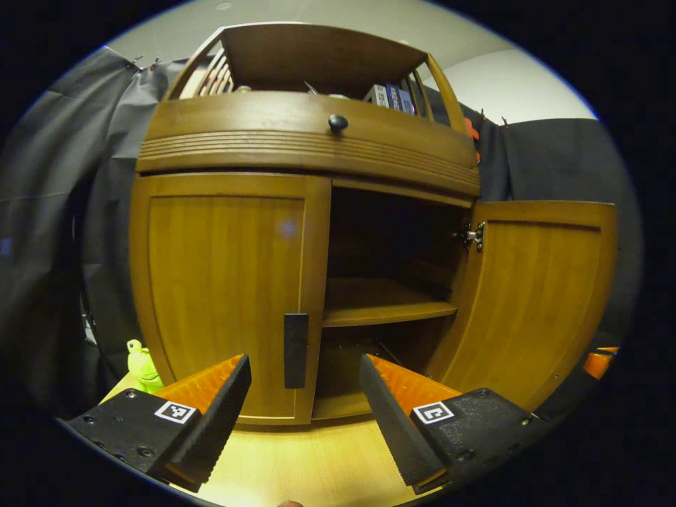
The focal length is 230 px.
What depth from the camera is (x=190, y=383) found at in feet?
0.271

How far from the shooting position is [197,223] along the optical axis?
232 mm

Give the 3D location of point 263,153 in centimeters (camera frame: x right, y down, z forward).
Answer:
(-8.5, -13.7, 23.5)

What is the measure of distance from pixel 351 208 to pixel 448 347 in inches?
17.91

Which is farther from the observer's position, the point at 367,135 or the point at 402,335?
the point at 402,335

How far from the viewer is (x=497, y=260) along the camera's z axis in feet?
0.941

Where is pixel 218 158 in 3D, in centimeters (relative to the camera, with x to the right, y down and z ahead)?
(-14.0, -13.2, 22.2)

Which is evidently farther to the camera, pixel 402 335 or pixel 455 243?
pixel 402 335

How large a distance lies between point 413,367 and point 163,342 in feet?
1.770

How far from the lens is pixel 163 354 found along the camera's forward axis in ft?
0.795

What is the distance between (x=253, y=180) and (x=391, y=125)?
0.703ft

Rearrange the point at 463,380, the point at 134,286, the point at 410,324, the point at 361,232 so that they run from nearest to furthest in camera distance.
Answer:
the point at 134,286 → the point at 463,380 → the point at 410,324 → the point at 361,232

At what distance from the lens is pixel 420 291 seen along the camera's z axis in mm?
476

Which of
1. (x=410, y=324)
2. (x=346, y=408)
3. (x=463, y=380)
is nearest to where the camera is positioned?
(x=463, y=380)

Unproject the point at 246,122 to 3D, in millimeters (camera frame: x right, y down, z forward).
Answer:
(-110, -191, 223)

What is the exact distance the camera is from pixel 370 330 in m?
0.718

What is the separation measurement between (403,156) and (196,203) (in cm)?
28.3

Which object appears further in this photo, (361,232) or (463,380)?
(361,232)

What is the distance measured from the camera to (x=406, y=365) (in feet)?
1.661

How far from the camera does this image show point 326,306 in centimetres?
36.4

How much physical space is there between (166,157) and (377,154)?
279 millimetres

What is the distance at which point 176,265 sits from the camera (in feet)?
0.762

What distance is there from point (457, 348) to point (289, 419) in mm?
358
